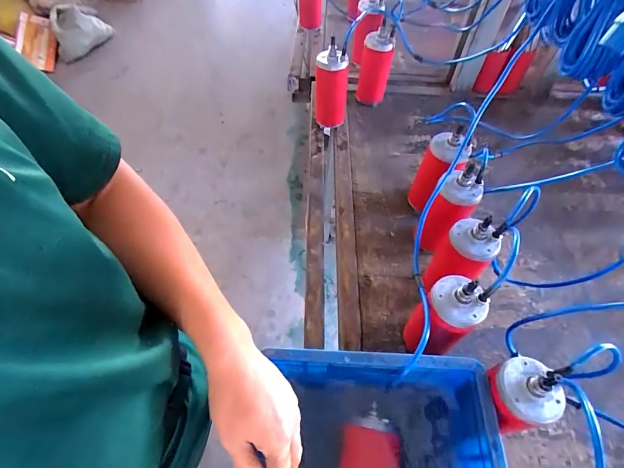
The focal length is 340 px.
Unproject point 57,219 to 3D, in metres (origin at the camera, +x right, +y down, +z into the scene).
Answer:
(-0.166, -0.009, 0.225)

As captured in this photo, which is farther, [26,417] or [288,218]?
[288,218]

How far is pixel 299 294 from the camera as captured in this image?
150.5 cm

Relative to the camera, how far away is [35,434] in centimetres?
20.7

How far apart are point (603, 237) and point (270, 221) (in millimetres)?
1215

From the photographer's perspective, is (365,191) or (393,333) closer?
(393,333)

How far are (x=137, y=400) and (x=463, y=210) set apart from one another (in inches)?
20.59

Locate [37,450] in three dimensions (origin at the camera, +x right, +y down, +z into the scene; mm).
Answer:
(-167, 132, 210)

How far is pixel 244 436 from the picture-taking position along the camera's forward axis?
0.33 metres

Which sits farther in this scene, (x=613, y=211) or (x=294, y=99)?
(x=294, y=99)

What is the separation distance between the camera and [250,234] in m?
1.65

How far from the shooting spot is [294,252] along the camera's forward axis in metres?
1.65

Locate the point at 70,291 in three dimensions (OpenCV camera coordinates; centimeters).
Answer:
(-15.9, 3.8, 22.7)

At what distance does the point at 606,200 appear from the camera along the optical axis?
2.559 ft

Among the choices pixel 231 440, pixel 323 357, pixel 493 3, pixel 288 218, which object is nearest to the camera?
pixel 231 440

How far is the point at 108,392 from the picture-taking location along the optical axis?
0.850 feet

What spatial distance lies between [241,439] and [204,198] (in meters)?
1.53

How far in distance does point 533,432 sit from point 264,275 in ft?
3.96

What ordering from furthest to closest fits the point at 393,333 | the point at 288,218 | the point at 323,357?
the point at 288,218 > the point at 393,333 > the point at 323,357

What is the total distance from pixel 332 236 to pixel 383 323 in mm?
988

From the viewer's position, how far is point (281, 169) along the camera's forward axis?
169.7cm

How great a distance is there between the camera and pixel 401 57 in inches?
41.26

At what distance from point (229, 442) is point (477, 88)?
1.02 meters
